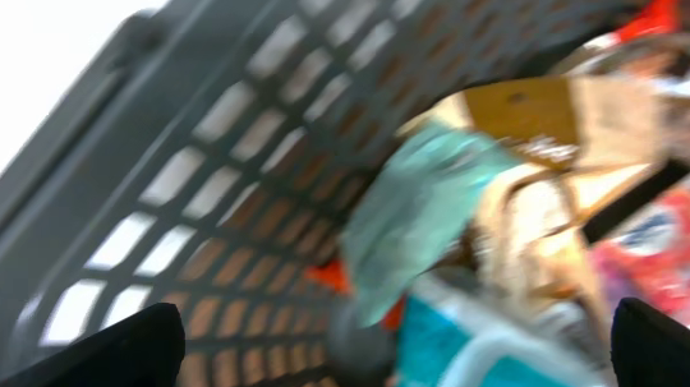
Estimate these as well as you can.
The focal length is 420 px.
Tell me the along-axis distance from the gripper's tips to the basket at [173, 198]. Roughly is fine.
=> 9 cm
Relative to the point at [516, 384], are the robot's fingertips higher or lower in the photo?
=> Higher
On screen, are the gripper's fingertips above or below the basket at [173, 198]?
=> Below
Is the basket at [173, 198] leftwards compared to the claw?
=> Yes
